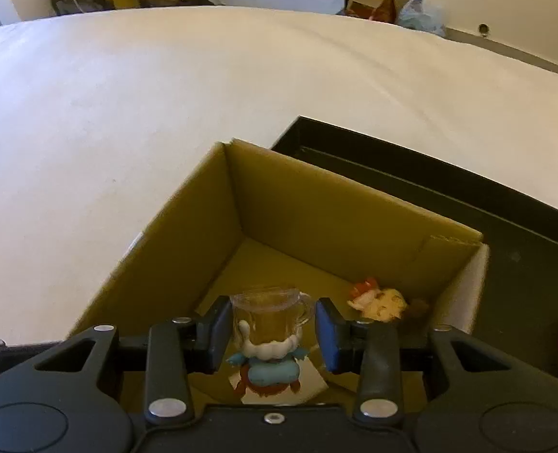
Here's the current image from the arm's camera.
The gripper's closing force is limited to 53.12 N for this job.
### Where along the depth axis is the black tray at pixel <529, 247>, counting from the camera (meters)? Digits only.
0.251

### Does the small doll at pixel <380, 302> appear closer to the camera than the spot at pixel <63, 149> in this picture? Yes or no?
yes

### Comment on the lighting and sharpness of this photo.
The lighting is warm and rather dim inside the box, and the image looks a little soft.

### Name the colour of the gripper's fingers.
The gripper's fingers are black.

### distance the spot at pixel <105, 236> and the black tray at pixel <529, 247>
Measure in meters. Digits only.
0.369

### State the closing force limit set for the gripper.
The closing force limit is 53.12 N.

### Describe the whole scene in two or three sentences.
A black two-fingered gripper is over an open yellowish-brown box, with a clear cup between its fingers. Small colourful figurines are in the box. A black tray-like object and a broad pale surface lie beyond it.

